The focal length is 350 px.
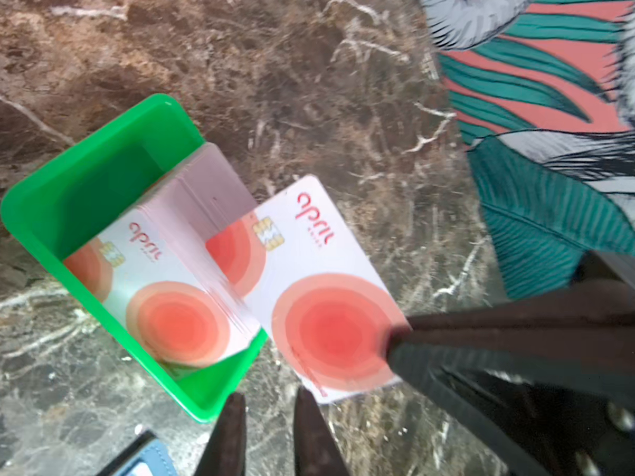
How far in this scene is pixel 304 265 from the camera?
123mm

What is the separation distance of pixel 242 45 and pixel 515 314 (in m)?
0.25

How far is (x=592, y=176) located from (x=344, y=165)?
0.40m

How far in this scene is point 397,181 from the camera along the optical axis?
1.310 ft

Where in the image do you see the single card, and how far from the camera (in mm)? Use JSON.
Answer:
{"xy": [319, 295], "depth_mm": 125}

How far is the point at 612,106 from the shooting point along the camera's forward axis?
50.0 cm

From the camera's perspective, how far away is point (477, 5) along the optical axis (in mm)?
552

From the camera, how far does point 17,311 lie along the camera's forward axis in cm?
14.5

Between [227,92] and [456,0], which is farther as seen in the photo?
[456,0]

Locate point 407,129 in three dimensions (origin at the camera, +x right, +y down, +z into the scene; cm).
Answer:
(10.4, -12.3, 43.3)

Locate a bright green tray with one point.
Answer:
(98,174)

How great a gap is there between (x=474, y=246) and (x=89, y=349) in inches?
18.64

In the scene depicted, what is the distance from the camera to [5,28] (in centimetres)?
14.9

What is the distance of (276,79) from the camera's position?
0.28 m

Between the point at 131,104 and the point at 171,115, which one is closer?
the point at 171,115

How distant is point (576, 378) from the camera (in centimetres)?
10.4

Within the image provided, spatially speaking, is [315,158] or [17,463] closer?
[17,463]

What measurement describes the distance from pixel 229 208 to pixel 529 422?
0.14 metres

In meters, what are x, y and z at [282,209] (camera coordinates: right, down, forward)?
(-0.012, -0.009, 0.118)
